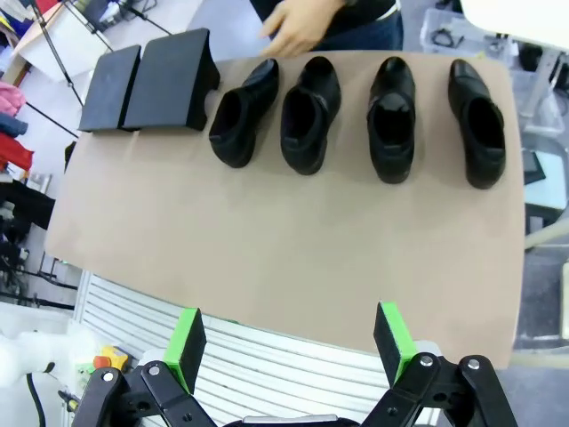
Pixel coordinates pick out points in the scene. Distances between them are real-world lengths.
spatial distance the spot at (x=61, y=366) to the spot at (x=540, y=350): 174.1 cm
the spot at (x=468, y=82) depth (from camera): 46.7 cm
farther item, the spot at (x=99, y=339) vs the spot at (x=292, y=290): The spot at (x=99, y=339)
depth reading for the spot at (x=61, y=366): 65.5 cm
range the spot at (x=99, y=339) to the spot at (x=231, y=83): 80.5 cm
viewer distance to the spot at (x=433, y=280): 46.4 cm
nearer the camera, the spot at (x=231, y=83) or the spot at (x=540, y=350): The spot at (x=231, y=83)
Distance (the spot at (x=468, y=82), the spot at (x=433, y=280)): 34.6 cm
